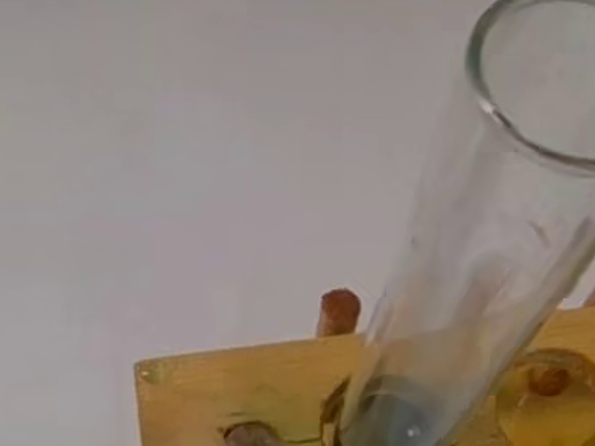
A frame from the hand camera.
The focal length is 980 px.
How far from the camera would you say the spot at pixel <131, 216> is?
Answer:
~0.295 metres
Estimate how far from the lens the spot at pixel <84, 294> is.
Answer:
~0.280 metres
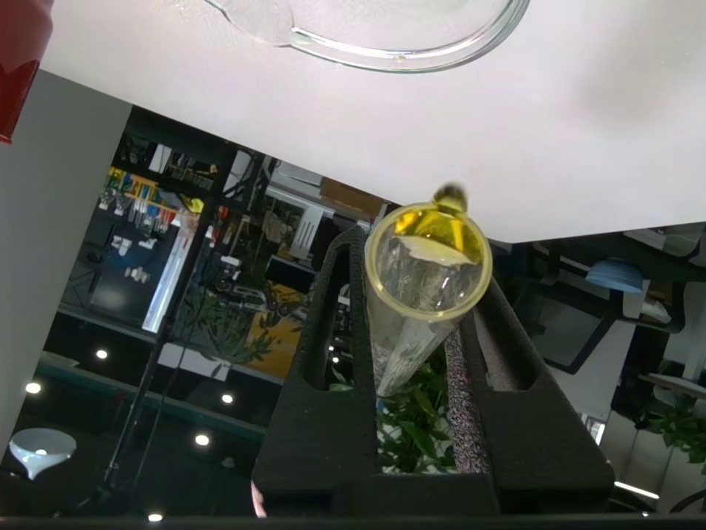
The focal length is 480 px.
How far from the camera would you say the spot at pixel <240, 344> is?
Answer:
~3.877 metres
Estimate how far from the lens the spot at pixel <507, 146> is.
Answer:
~0.250 metres
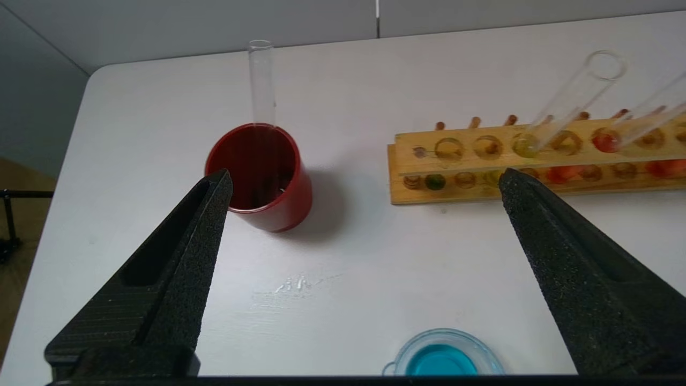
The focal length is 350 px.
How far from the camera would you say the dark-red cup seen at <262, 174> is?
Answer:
~0.362 metres
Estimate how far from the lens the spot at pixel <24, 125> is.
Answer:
~0.634 metres
